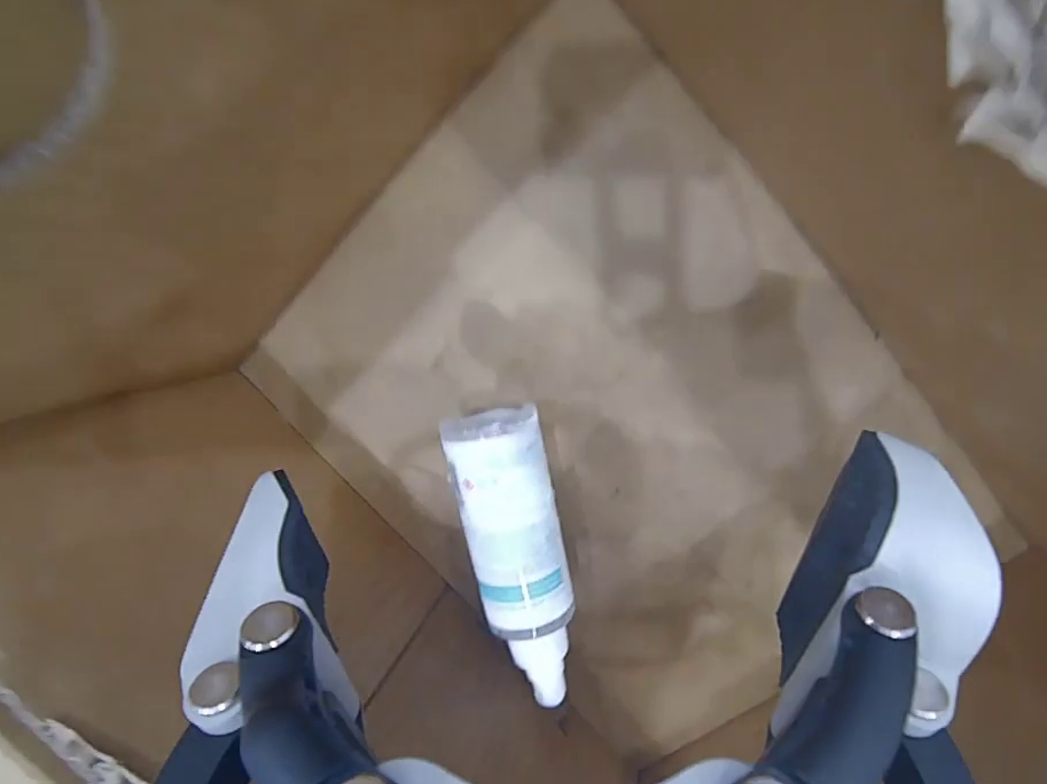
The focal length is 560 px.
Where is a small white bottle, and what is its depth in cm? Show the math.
Location: (505, 522)
Opposite edges: (473, 570), (564, 549)
Apparent size = sqrt((564 - 473)**2 + (570 - 549)**2) = 93 px
True size ~ 3.7 cm
Depth = focal length * true size / apparent size = 560 * 3.7 / 93 = 22.3 cm
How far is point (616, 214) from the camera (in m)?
0.218
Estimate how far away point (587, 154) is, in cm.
21.3
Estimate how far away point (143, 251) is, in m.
0.148
